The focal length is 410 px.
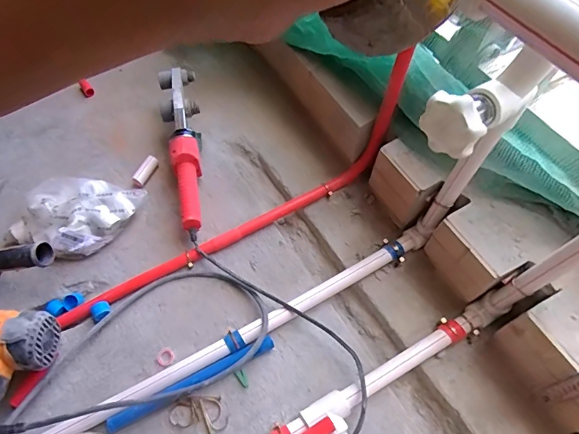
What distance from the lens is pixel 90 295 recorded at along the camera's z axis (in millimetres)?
656

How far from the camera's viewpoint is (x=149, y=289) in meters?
0.66

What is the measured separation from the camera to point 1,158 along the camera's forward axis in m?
0.74

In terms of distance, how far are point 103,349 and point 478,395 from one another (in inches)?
22.07

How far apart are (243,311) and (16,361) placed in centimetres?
32.5

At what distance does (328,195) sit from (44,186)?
50.0 centimetres

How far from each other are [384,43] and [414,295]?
0.55 m

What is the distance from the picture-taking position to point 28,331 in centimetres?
51.7

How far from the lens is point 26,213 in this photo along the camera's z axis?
64.2 centimetres

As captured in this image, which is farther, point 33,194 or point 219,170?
point 219,170

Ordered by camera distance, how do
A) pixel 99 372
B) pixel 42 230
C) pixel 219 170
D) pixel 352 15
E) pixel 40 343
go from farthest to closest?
pixel 219 170 → pixel 42 230 → pixel 99 372 → pixel 40 343 → pixel 352 15

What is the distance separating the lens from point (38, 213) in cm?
64.2

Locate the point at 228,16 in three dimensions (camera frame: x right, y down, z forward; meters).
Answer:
(-0.027, -0.085, 0.175)

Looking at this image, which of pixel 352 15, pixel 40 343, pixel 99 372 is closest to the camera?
pixel 352 15

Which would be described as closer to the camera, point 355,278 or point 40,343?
point 40,343

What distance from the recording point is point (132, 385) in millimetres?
579

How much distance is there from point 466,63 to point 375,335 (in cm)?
42.6

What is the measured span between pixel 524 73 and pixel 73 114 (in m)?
0.79

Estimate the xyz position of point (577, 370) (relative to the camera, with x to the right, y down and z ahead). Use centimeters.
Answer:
(32.6, 17.7, 51.0)

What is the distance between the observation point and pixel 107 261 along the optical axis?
67.4 centimetres

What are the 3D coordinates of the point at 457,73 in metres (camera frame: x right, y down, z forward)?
(0.239, -0.206, 0.637)

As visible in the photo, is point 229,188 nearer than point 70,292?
No

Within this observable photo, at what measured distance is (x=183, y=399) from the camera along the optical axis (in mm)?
578
